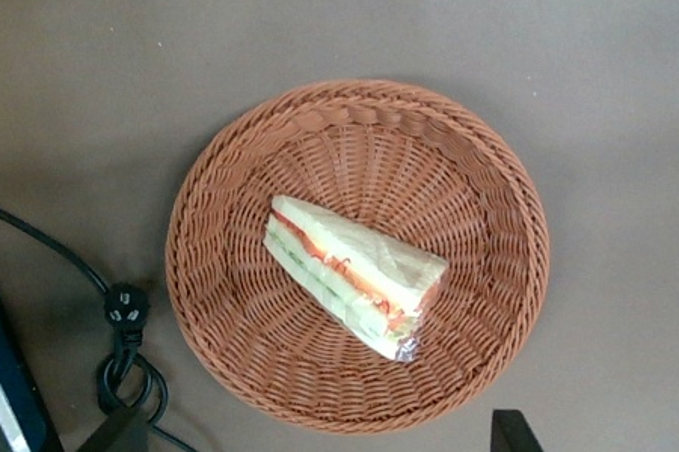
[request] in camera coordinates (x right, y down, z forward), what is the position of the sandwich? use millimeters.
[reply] -11, 28, 402
